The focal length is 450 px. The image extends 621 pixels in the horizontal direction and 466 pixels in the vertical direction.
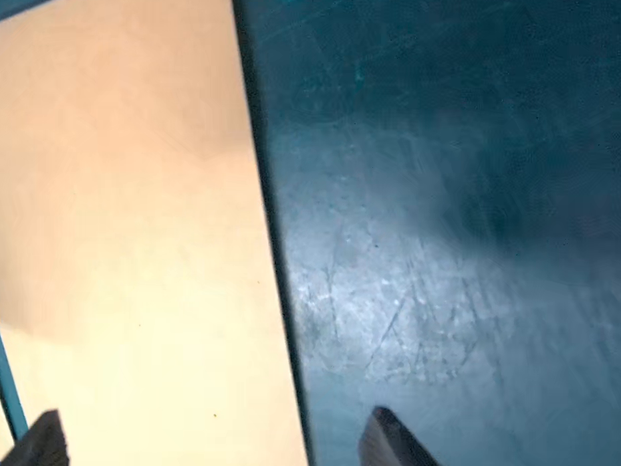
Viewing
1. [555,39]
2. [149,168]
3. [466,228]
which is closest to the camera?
[555,39]

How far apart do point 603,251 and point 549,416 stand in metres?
0.047

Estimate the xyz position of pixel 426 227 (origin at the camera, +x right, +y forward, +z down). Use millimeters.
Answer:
(31, 139, -2)

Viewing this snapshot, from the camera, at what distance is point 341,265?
0.151 m

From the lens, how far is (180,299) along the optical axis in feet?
0.579

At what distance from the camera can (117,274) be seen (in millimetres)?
185

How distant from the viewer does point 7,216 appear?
0.198 metres

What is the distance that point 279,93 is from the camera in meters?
0.138

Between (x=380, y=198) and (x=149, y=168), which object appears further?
(x=149, y=168)

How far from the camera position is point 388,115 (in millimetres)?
131

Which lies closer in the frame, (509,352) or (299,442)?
(509,352)

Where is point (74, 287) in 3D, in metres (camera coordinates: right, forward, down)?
(-0.111, 0.196, 0.024)

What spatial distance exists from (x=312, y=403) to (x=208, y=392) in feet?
0.146

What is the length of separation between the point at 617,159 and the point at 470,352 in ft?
0.195

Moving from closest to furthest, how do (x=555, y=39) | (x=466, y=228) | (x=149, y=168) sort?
(x=555, y=39)
(x=466, y=228)
(x=149, y=168)

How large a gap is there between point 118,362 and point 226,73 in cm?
13.7

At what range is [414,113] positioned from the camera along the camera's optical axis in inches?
5.10

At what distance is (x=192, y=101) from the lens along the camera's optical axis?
14.6 centimetres

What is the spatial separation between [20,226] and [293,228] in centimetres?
14.2

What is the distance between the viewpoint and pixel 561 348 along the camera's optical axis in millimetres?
140

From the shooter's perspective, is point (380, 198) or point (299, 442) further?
point (299, 442)

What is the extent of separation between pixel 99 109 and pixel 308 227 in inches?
3.60

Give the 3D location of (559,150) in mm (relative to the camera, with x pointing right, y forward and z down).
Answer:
(57, 123, -19)
